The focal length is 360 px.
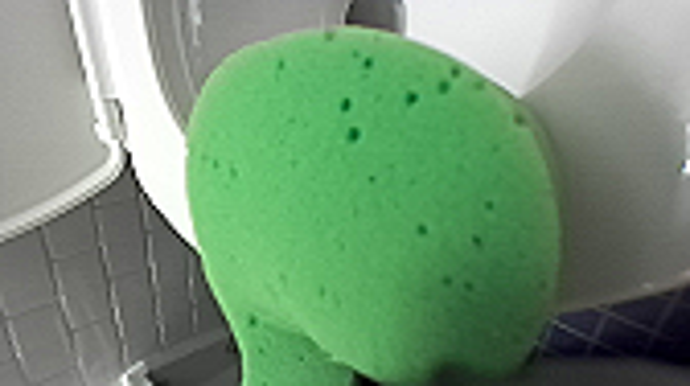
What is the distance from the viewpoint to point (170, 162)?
0.31 m

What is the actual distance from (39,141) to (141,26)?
14.9cm

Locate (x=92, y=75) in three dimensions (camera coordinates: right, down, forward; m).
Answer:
(-0.223, -0.111, 0.328)

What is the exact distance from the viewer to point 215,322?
95.7 centimetres

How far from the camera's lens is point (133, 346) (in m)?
0.80

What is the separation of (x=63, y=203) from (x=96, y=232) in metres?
0.39

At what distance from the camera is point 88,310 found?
70.2cm

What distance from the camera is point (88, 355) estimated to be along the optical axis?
2.392 feet

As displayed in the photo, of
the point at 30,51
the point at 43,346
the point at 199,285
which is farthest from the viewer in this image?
the point at 199,285

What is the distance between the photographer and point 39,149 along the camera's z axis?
1.077ft

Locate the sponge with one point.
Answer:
[379,207]

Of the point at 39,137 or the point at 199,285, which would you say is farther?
the point at 199,285

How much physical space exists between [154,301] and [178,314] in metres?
0.08

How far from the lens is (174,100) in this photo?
0.31 metres

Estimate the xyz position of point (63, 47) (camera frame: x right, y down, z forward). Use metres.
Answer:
(-0.246, -0.135, 0.323)

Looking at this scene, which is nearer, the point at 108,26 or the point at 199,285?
the point at 108,26

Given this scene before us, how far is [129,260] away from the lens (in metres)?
0.73

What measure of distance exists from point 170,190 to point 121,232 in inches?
18.81
